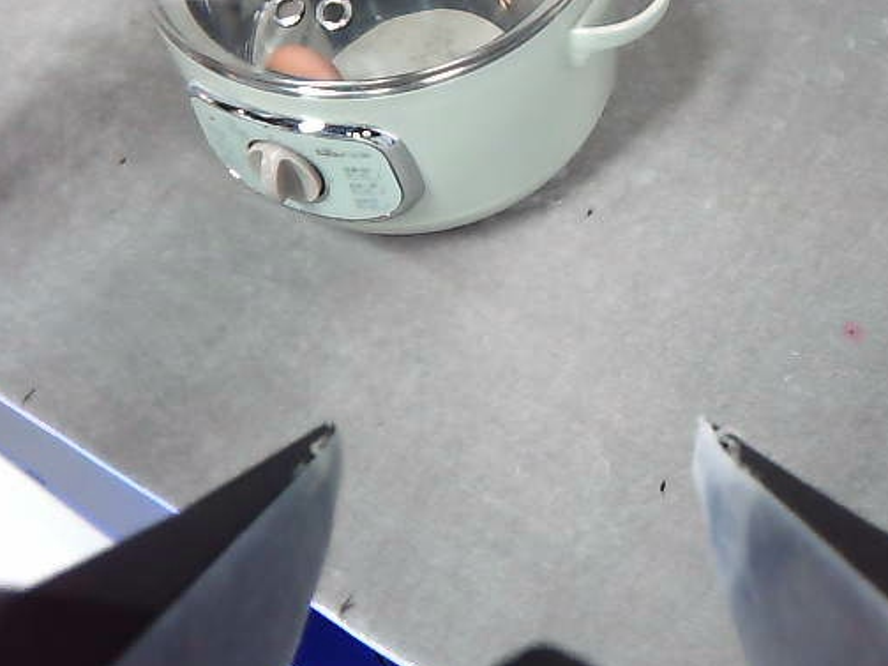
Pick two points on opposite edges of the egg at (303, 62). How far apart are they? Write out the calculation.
Physical size: about 3.9 cm
Endpoints: (270, 54), (337, 71)
Apparent size = sqrt((337 - 270)^2 + (71 - 54)^2) = 69 px
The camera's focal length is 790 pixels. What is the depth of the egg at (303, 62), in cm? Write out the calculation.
Distance from the camera = focal length * physical size / apparent size = 790 * 3.9 / 69 = 44.7 cm
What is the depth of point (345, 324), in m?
0.447
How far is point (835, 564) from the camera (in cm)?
8.9
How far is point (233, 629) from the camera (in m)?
0.091
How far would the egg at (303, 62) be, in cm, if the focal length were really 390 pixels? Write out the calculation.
Distance from the camera = focal length * physical size / apparent size = 390 * 3.9 / 69 = 22.0 cm
